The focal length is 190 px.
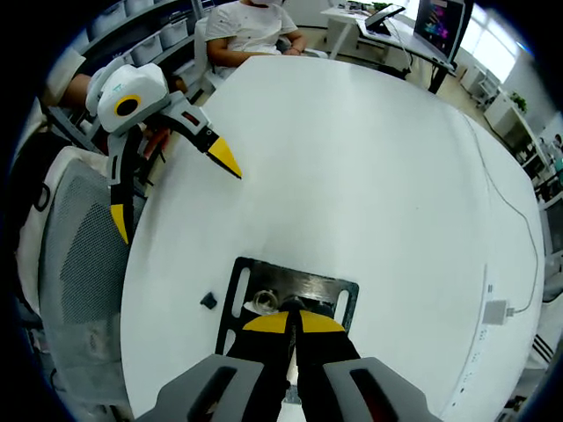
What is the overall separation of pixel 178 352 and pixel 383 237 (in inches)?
11.59

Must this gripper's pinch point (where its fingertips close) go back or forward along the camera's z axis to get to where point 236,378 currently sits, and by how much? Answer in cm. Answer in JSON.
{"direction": "back", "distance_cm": 8.3}

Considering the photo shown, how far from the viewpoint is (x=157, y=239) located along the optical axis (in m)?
0.207

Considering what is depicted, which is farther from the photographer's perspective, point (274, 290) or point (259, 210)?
point (259, 210)

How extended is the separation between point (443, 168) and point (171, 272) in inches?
17.43

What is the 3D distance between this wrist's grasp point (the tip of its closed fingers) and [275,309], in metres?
0.022

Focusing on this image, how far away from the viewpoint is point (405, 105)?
0.278 meters

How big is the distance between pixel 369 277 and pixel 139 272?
30.2 centimetres

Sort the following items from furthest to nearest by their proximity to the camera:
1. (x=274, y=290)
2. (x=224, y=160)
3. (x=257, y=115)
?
(x=257, y=115)
(x=224, y=160)
(x=274, y=290)

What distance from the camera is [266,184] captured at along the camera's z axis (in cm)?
22.4

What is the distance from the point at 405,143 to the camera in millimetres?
243

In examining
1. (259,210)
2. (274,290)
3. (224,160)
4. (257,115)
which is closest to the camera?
(274,290)

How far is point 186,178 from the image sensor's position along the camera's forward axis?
23.3 centimetres

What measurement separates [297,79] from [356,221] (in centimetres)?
31.3

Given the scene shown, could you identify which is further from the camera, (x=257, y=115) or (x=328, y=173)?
(x=257, y=115)

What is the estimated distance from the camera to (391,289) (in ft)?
0.596

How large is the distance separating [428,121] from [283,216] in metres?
0.363

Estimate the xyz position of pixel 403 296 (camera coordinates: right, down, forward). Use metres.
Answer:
(0.133, 0.087, 0.178)

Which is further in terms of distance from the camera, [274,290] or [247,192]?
[247,192]

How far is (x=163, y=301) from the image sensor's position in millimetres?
183

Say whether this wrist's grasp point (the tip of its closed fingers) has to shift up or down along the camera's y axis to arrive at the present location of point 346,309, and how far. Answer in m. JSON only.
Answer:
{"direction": "down", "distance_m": 0.027}

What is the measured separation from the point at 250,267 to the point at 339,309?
104mm

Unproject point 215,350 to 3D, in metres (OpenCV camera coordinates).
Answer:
(-0.087, 0.147, 0.165)

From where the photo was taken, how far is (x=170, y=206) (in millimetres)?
221

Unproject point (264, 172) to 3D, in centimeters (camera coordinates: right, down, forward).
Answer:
(-3.3, -6.4, 23.0)

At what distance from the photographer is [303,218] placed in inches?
8.26

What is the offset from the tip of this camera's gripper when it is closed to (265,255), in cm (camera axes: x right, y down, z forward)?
(-3.1, -2.6, 7.3)
